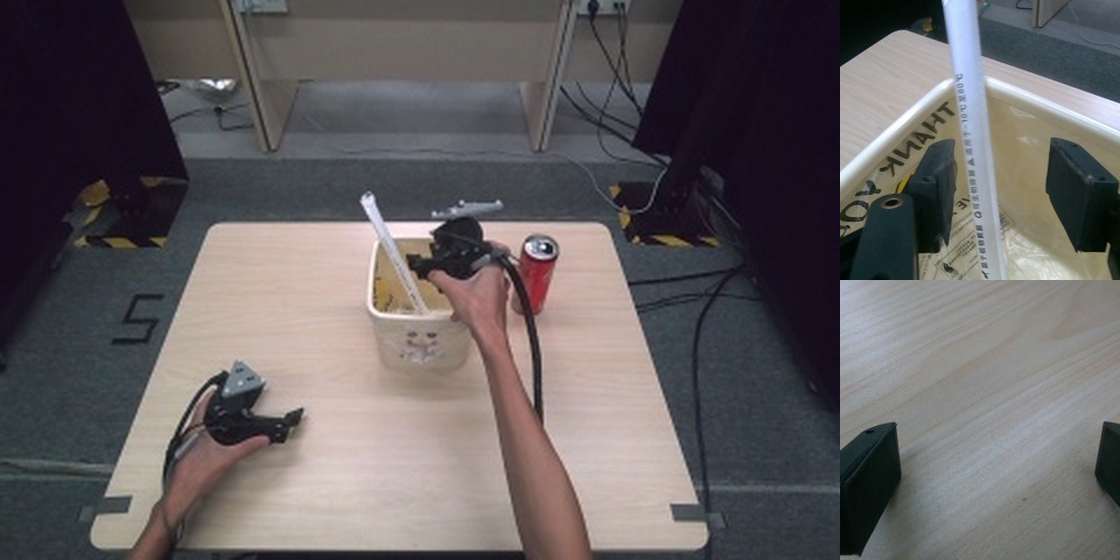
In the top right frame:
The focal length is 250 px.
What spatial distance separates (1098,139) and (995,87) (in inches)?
2.67

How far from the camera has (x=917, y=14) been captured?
4.732 feet

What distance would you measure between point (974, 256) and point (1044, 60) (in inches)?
52.59

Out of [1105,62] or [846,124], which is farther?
[1105,62]

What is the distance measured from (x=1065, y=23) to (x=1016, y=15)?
13.02 inches

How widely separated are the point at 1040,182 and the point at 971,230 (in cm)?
9.7

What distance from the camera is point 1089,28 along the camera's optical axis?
1540mm

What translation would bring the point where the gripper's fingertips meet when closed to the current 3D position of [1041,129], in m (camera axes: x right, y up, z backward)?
(0.030, 0.013, -0.048)

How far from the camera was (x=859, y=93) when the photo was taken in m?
0.401

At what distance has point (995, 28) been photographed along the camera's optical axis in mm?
1633

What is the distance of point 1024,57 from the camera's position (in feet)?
4.685

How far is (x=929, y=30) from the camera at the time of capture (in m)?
1.550

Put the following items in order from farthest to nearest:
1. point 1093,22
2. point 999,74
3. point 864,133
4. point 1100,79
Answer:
point 1093,22, point 1100,79, point 999,74, point 864,133

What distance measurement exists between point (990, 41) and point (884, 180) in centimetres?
154.3

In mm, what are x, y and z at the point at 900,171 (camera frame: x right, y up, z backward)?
(-52, -21, -165)

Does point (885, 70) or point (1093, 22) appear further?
point (1093, 22)

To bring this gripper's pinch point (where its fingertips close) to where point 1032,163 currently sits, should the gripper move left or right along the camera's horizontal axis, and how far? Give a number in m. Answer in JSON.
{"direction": "right", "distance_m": 0.031}

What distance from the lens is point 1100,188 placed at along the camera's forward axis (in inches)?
2.80

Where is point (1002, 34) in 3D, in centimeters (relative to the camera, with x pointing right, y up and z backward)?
(14.3, 66.3, -158.9)

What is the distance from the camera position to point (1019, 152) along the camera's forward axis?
0.621ft

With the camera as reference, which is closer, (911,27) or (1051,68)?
(1051,68)

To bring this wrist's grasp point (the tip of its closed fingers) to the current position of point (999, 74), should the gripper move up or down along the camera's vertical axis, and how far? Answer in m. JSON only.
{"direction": "up", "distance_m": 0.110}

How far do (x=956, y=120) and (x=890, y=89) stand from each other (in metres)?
0.255

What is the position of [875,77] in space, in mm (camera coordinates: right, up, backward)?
(-175, 104, -422)

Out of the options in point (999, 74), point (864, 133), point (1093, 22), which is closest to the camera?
point (864, 133)

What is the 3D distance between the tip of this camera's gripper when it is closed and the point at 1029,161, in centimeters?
8.3

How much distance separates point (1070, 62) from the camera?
136.9cm
